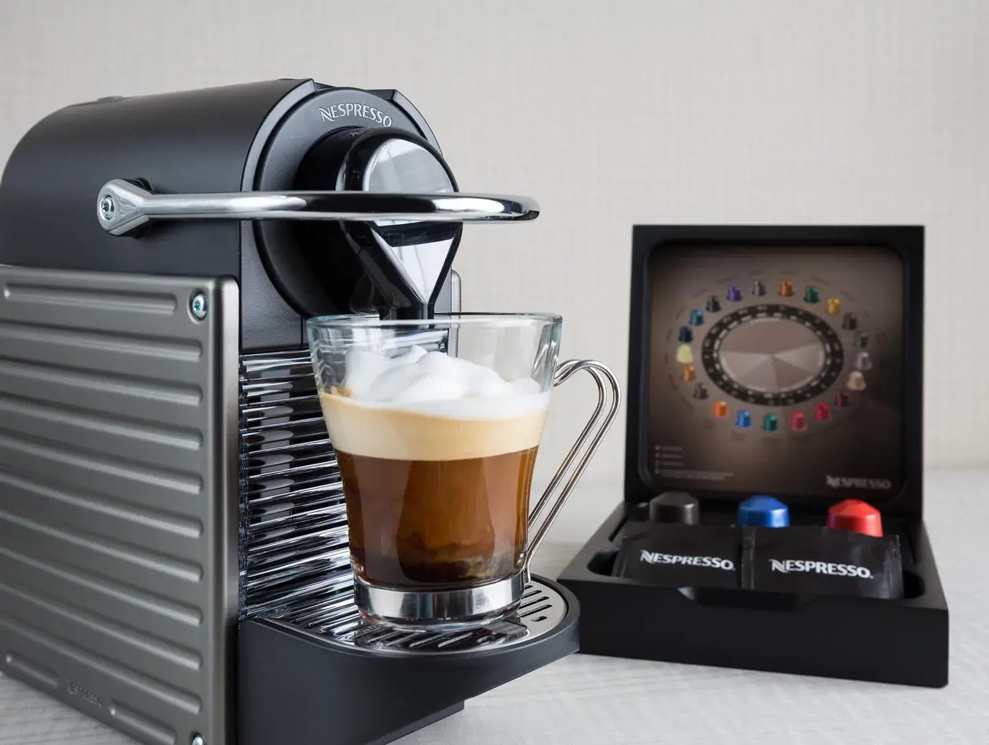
Checking: how far is the red coffee capsule at (856,517) from the glass coffee mug at (446,456)?
a. 0.353 metres
b. 0.663 metres
a

What depth does the camera see the red coffee capsule at (856,517) at?
a. 0.446 metres
b. 0.820 metres
b

What's the camera's distance to the glass coffee mug?
a. 0.994 metres
b. 0.534 metres
b

Is the black capsule holder box in front of the chrome lever handle at (304,206), as seen from the camera?
a. Yes
b. No
b

